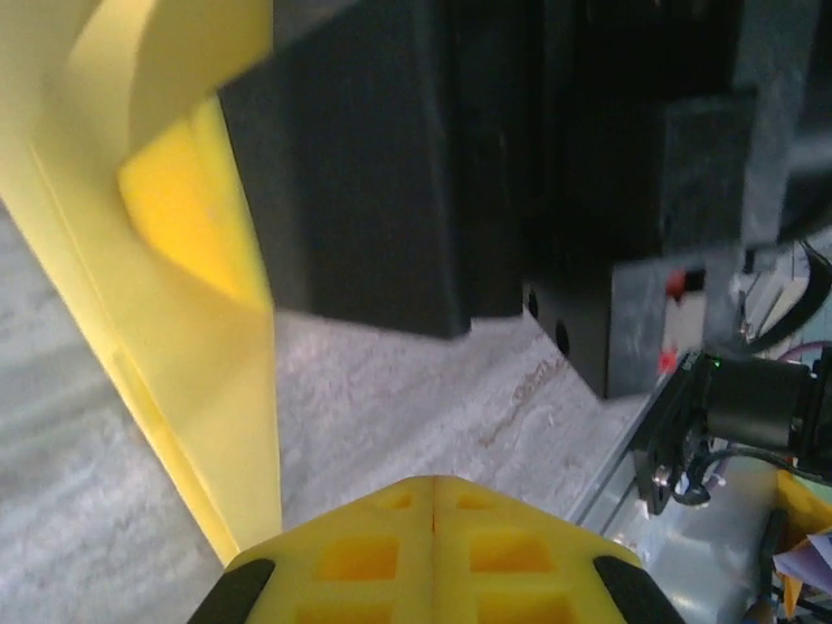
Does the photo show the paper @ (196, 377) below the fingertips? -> no
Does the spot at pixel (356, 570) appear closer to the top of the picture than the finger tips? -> no
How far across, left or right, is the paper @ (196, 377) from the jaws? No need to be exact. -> left by 6 centimetres
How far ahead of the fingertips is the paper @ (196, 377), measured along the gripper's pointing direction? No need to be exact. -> approximately 3 centimetres
